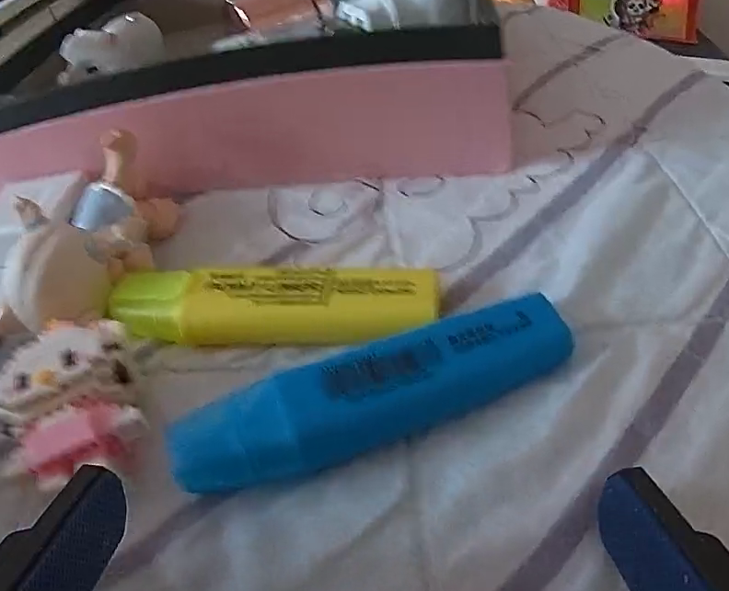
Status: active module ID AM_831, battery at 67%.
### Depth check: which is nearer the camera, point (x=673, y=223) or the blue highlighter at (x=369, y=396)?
The nearer one is the blue highlighter at (x=369, y=396).

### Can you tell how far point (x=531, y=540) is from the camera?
I'd estimate 4.3 inches.

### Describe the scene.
A yellow highlighter and a blue highlighter lie on a pale fabric with darker stripes and curly line patterns. To their left are small figurines, including a cat-like one in pink, and behind them is a pink box with a dark rim holding some items. Two dark gripper fingers show at the bottom corners.

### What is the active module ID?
The active module ID is AM_831.

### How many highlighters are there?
Two highlighters.

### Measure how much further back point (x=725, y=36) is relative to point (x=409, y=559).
Just about 42.5 inches.

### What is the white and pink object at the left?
It is a small cat-like figurine with a blocky look and a pink outfit.

